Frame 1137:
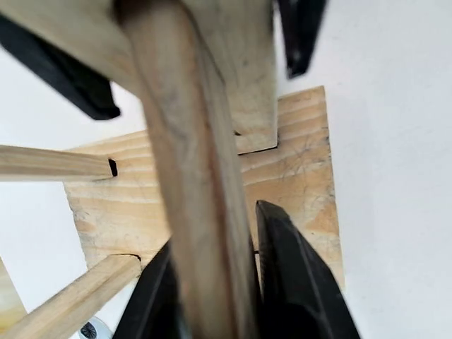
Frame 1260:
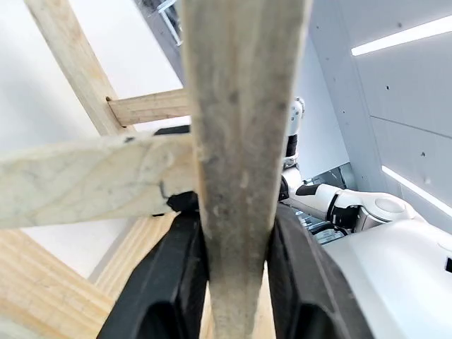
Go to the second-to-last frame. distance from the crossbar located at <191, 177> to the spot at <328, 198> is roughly 0.121 m
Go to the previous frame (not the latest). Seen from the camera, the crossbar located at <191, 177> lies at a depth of 0.045 m.
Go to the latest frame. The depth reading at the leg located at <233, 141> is 0.055 m.
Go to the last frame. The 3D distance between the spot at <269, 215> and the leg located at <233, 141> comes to 0.025 m.
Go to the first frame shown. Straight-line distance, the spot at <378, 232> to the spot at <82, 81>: 0.177 m.
